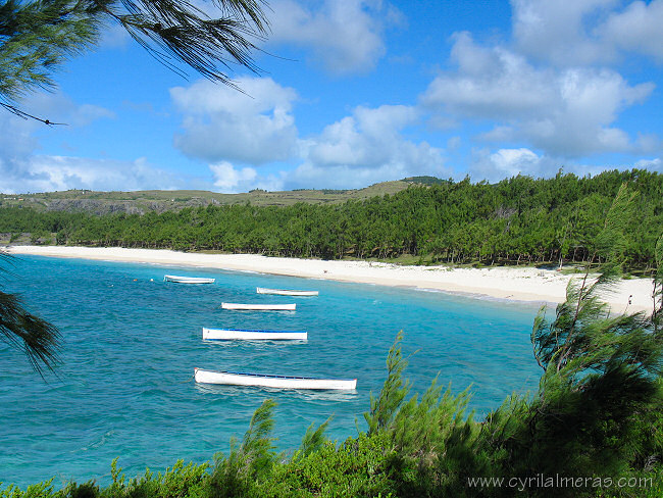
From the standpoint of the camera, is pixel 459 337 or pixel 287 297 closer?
pixel 459 337

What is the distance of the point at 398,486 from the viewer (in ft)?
19.6

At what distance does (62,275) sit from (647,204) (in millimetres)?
82583

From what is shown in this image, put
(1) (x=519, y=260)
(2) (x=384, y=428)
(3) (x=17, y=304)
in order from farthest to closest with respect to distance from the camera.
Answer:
(1) (x=519, y=260) → (2) (x=384, y=428) → (3) (x=17, y=304)

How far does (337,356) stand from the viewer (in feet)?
75.8

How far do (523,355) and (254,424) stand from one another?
2117cm

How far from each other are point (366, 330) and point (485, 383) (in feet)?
39.0

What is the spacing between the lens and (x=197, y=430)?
1362cm

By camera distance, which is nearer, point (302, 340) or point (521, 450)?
point (521, 450)

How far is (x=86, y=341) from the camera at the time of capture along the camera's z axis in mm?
24875

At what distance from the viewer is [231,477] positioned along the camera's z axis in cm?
561

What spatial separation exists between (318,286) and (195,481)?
4728 cm

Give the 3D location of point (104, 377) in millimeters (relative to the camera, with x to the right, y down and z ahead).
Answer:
(-9894, 5581, 18625)

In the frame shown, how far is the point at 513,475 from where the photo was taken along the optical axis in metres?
5.93

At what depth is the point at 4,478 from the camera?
34.6 feet

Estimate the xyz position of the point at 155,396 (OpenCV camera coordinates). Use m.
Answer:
(-6.78, 5.68, 16.45)

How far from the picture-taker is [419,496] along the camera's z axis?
575 cm

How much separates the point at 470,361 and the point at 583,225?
39081 mm

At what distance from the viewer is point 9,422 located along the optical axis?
45.1 feet

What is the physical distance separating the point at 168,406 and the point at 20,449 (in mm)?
4457

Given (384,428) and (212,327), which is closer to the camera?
(384,428)

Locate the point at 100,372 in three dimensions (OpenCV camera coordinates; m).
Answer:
(-10.35, 5.55, 19.14)

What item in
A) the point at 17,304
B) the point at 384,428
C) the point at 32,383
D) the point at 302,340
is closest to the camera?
the point at 17,304
